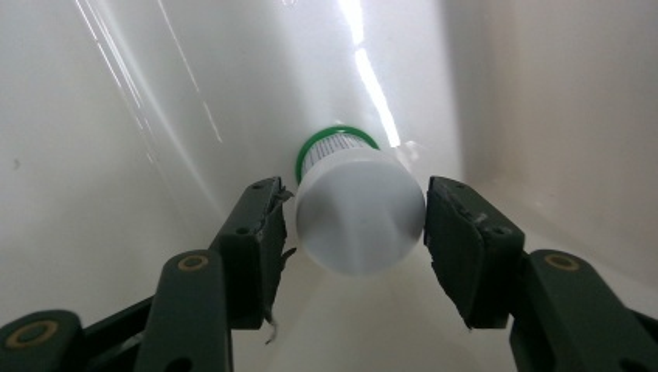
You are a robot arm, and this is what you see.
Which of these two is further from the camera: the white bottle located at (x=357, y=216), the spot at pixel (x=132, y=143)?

spot at pixel (x=132, y=143)

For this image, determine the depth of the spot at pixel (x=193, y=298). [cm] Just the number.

5.9

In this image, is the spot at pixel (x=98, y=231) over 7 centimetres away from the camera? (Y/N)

Y

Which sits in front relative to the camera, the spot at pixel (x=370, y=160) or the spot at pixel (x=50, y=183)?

spot at pixel (x=370, y=160)

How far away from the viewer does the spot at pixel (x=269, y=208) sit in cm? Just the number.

8.6

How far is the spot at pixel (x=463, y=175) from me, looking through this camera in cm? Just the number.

16.2

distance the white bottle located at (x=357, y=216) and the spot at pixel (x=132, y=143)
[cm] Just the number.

10.8

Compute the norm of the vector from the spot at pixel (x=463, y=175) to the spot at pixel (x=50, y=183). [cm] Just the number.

18.4

